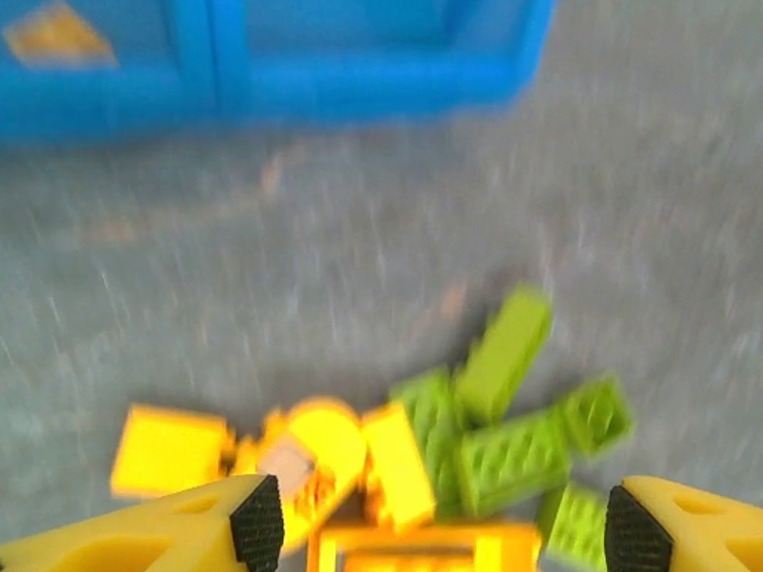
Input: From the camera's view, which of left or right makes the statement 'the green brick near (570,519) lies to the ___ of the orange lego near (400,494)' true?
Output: Right.
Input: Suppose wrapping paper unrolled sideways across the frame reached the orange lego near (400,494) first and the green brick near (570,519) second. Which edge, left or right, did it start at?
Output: Left.
